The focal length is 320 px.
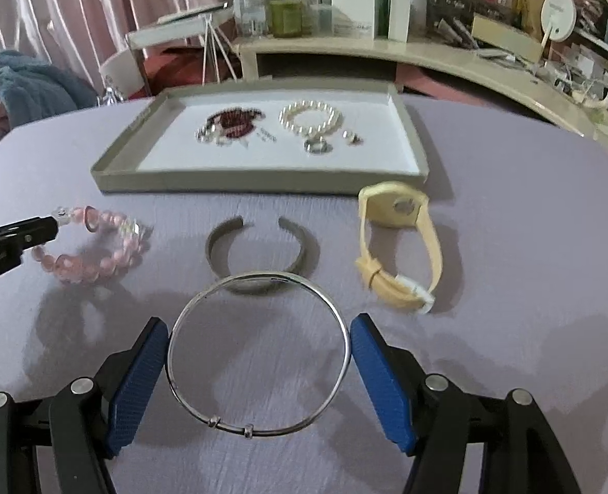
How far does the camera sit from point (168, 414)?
5.64 inches

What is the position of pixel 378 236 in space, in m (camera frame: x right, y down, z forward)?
(0.053, -0.007, 0.224)

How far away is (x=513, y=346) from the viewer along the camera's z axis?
0.540ft

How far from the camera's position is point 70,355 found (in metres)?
0.159

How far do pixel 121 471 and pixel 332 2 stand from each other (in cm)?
87.5

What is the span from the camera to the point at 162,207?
0.249 metres

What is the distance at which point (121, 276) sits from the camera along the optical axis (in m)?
0.202

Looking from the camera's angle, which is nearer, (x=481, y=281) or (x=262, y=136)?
(x=481, y=281)

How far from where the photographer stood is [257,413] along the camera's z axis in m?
0.148

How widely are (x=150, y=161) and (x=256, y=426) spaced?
0.896ft

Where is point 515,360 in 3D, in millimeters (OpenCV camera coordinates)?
(136, 70, 159)

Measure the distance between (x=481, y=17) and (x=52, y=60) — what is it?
1558 mm

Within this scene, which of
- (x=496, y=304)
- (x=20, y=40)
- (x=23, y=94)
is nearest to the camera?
(x=496, y=304)

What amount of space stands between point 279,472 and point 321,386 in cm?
5.1

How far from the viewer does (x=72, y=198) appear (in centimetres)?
26.5

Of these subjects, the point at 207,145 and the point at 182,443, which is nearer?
the point at 182,443

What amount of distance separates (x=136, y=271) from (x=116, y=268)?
0.019m

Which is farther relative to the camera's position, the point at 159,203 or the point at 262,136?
the point at 262,136

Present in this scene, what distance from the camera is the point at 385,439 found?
0.138m

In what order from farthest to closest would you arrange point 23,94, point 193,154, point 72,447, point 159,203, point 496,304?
1. point 23,94
2. point 193,154
3. point 159,203
4. point 496,304
5. point 72,447

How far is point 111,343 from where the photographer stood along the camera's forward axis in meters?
0.168

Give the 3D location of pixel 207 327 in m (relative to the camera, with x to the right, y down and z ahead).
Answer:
(-0.056, 0.048, 0.179)

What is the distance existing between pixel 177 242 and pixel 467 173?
0.879 ft
